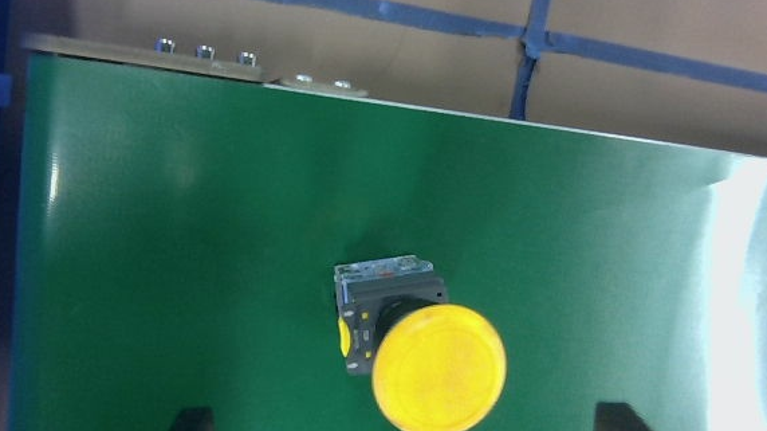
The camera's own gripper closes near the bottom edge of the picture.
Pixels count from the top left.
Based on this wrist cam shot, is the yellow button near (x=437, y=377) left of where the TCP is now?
nope

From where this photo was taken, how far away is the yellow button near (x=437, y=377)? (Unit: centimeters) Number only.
19.6

